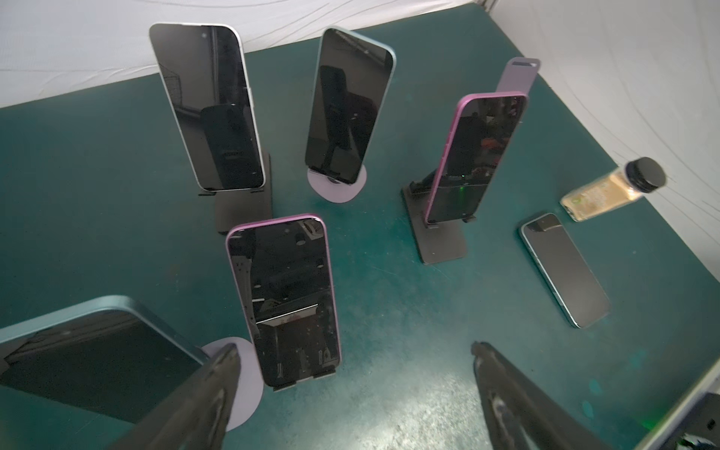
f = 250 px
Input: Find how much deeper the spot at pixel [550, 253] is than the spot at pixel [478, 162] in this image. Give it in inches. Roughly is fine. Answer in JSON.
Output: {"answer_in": 4}
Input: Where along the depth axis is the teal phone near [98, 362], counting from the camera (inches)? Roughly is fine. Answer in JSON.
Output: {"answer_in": 6}
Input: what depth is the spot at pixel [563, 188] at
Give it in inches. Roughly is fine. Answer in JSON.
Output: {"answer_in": 17}
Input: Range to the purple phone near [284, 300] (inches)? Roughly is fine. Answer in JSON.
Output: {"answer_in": 8}
